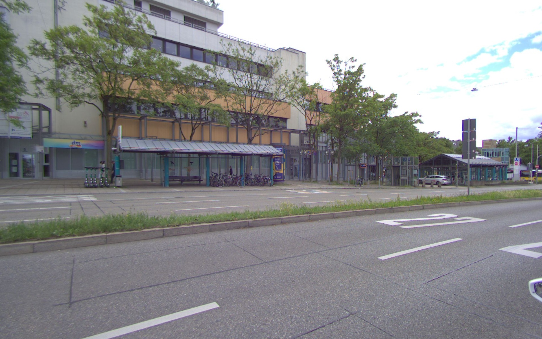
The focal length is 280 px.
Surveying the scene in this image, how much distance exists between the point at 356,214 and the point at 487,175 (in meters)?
48.1

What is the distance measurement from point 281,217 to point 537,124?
30.5m

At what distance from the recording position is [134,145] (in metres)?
18.5

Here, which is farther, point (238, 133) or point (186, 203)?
point (238, 133)

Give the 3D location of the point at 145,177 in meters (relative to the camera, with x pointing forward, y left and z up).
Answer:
(26.85, 12.31, -0.55)

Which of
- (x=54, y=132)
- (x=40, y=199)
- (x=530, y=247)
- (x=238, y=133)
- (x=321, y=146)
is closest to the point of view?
(x=530, y=247)

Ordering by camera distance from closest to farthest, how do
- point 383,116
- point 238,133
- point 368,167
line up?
1. point 238,133
2. point 383,116
3. point 368,167

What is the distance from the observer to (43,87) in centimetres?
2465

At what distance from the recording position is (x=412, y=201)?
11.3 metres

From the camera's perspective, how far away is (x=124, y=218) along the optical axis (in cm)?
556

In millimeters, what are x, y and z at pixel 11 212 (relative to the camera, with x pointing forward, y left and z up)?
(8484, 7989, -1184)

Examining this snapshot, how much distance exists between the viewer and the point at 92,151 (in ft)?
86.9

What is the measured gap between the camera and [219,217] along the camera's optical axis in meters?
6.53

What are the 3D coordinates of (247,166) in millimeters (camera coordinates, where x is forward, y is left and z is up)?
(30763, 2858, 578)

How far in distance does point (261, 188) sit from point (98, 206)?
1372cm

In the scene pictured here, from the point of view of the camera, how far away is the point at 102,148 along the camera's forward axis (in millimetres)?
26803

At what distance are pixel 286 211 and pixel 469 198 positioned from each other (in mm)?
10835

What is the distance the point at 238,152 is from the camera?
25.5 m

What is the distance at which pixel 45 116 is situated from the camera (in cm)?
2472

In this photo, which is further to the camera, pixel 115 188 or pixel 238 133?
pixel 238 133

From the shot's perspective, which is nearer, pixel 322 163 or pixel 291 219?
pixel 291 219

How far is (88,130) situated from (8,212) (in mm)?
22867

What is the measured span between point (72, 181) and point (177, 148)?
8314 mm
